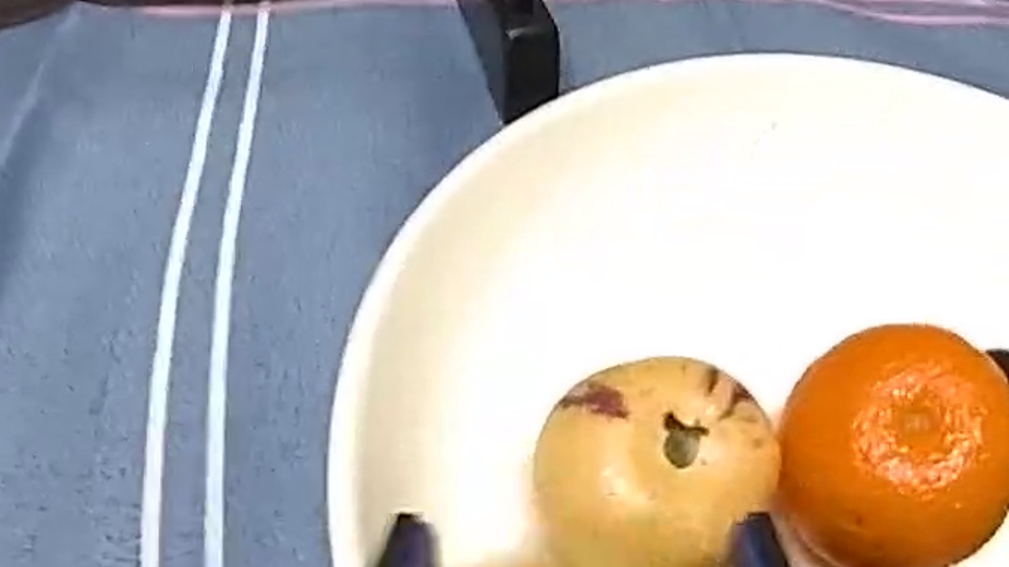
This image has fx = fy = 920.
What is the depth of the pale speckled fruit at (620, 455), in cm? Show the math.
Real size ≈ 3.9 cm
Endpoints: (539, 435), (771, 494)
Apparent size = √((771 − 539)² + (494 − 435)²) = 239 px
Distance from the camera = focal length × real size / apparent size = 920 × 3.9 / 239 = 15.0 cm
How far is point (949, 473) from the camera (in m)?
0.14
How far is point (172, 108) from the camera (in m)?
0.25
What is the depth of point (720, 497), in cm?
14.4
